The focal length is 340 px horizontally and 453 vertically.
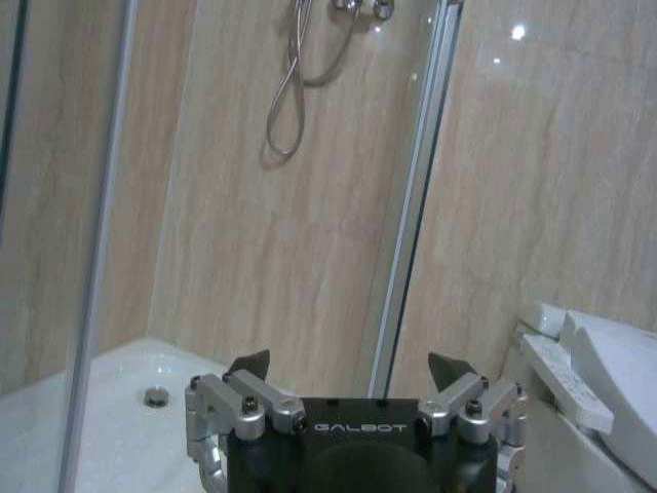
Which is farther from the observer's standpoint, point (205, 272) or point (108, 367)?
point (205, 272)

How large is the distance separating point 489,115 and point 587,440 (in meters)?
0.79

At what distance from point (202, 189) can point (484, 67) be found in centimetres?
106.0

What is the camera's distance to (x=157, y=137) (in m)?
1.17

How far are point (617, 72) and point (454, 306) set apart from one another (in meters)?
0.79

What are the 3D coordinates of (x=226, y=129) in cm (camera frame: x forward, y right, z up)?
(124.6, -39.9, 32.7)

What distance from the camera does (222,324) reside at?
1.26 metres

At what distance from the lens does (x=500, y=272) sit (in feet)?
3.78

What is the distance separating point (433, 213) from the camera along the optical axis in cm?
116.8

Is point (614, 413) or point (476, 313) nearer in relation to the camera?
point (614, 413)

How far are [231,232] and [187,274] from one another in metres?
0.21

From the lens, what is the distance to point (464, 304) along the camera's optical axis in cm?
116.4

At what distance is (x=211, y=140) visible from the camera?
4.106 feet

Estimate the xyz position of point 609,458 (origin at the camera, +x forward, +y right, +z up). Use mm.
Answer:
(658, 545, -315)

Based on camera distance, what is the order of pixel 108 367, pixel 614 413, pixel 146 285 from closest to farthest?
1. pixel 614 413
2. pixel 108 367
3. pixel 146 285

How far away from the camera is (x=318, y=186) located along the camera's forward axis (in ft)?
3.98

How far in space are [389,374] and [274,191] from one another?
0.68 metres

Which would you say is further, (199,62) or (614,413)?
(199,62)

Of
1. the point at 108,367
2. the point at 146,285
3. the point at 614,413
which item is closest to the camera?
the point at 614,413

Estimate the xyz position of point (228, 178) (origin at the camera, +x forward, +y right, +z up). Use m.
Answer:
(1.246, -0.391, 0.192)

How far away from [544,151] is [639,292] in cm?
46.6

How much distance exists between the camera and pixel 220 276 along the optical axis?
1.25 meters

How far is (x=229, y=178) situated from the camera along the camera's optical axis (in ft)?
4.09
